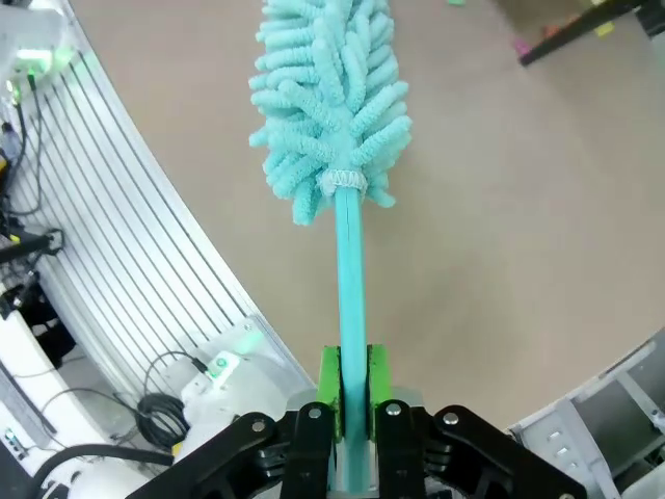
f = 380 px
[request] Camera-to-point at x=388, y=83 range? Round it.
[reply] around 14cm
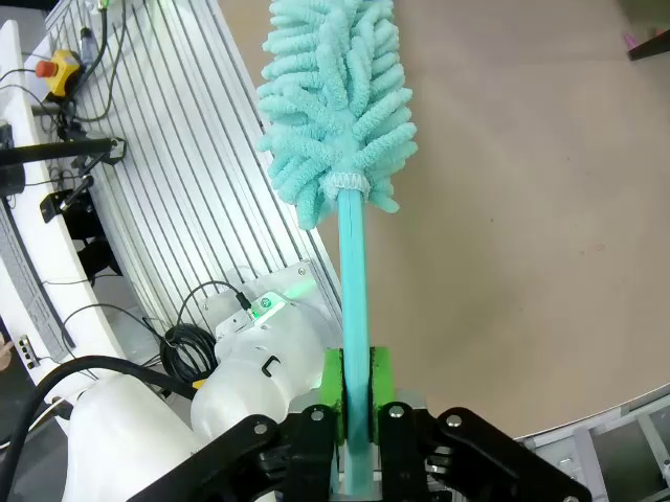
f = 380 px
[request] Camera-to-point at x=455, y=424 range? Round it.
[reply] around 10cm
